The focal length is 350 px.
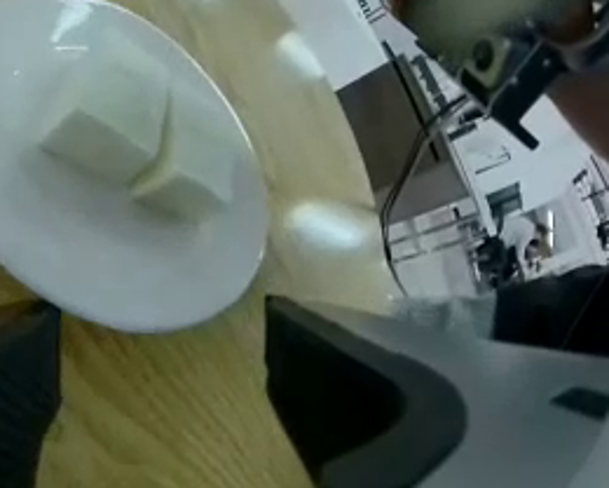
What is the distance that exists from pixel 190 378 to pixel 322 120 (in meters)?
0.255

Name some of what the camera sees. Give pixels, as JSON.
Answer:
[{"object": "plate", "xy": [8, 214]}]

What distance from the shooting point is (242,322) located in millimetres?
159

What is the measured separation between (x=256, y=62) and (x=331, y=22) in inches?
103.26

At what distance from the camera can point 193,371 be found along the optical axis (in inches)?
5.13

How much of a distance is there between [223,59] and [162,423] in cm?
21.1

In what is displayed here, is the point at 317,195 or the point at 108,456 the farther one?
the point at 317,195

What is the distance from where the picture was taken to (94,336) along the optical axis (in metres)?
0.101

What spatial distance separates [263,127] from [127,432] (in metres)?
0.188

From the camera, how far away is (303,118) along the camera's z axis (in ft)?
0.935

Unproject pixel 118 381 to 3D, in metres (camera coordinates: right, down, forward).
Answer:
(-0.055, 0.047, 0.104)

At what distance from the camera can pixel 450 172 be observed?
218.0 centimetres

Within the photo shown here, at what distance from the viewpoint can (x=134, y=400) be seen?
0.108 m

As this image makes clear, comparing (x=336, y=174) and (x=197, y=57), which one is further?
(x=336, y=174)

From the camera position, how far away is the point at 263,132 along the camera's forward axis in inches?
8.83

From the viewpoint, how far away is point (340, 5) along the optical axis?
2.337 metres

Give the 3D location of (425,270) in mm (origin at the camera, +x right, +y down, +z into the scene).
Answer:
(1021, 247, 3221)

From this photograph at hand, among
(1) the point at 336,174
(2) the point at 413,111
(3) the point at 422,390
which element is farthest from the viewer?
(2) the point at 413,111
